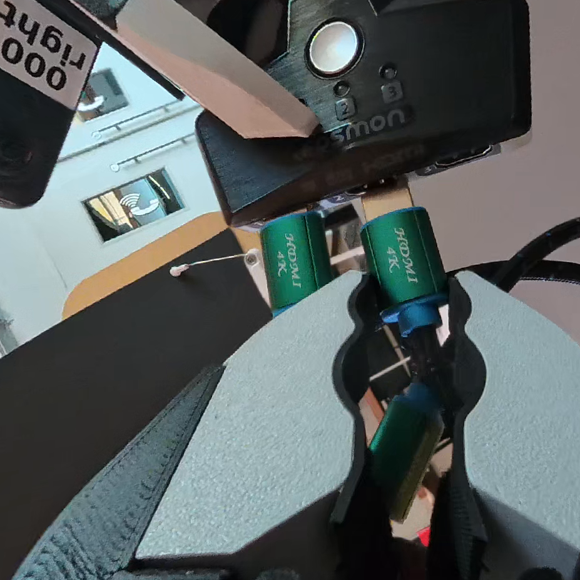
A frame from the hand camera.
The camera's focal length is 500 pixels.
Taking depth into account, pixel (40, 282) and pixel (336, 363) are five hundred thirty-nine centimetres apart.
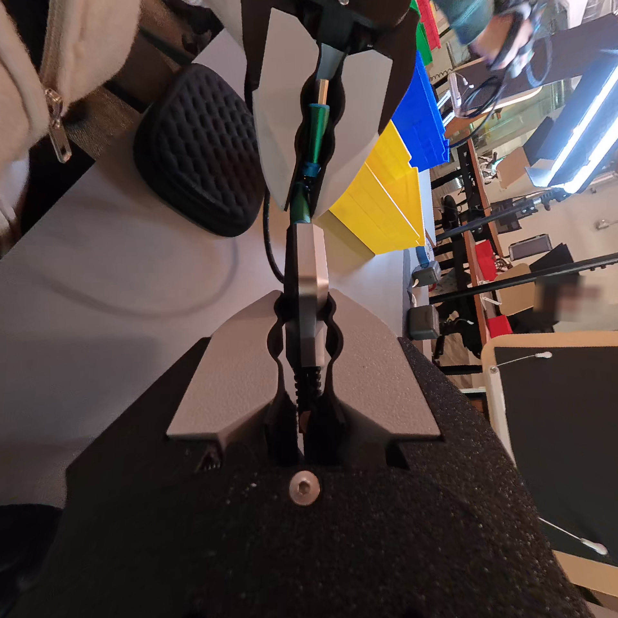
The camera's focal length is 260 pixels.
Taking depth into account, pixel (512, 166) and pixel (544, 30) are four hundred thirty-three centimetres apart.
